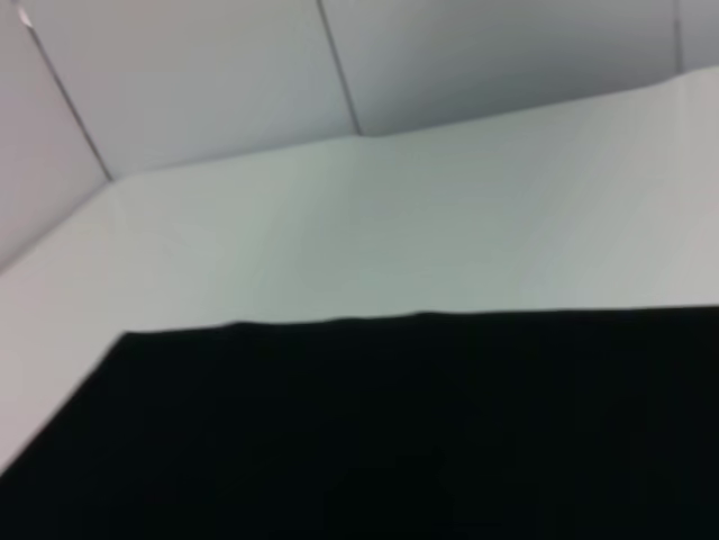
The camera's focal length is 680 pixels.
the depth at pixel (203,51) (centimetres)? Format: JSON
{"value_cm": 87.0}

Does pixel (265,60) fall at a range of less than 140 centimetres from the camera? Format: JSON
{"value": true}

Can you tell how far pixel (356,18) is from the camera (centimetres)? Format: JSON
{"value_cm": 80.6}

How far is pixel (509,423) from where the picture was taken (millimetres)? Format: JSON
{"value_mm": 402}

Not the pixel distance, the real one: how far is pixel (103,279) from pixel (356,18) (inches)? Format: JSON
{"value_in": 16.4}

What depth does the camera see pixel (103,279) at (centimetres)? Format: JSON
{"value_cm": 74.7}

